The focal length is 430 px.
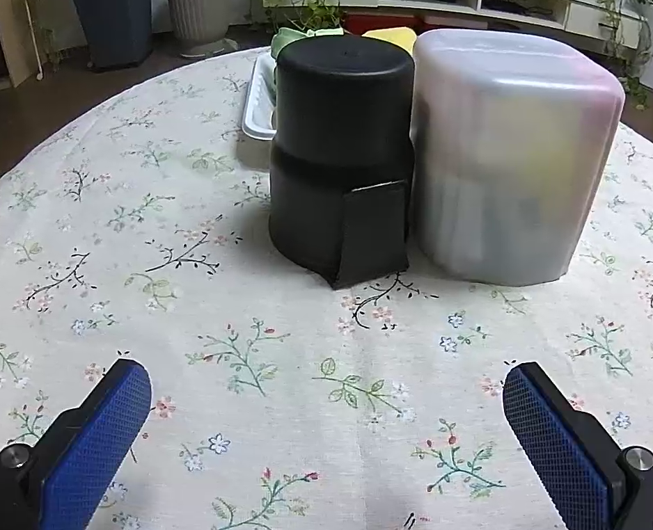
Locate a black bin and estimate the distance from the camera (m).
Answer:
(342, 161), 0.198 m

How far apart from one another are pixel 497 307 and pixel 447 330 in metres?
0.036

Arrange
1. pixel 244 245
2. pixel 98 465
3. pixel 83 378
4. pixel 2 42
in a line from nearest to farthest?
pixel 98 465, pixel 83 378, pixel 244 245, pixel 2 42

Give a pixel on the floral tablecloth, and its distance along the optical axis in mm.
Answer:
(259, 356), 203 mm

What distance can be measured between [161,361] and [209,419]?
41 mm

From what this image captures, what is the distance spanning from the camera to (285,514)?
0.495ft

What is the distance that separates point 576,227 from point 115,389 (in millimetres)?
230

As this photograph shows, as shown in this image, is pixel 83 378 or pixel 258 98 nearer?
pixel 83 378

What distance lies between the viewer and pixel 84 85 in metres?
1.620

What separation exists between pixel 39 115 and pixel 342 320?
6.040 ft

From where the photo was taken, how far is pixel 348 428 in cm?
17.8

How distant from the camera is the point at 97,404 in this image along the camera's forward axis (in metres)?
0.085

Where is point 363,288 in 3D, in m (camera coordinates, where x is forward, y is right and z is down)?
(0.234, 0.020, 0.013)

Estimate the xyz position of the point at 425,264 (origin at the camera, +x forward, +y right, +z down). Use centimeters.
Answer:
(24.7, 5.8, 0.0)

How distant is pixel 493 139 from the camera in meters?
0.178

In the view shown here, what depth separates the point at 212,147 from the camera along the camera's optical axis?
1.097 ft

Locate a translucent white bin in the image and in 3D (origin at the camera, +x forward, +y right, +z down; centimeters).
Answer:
[516,161], at (18.3, 8.9, -4.7)

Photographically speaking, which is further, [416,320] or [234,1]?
[234,1]

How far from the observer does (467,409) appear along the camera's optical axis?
7.22 inches

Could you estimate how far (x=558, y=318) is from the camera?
21.8cm
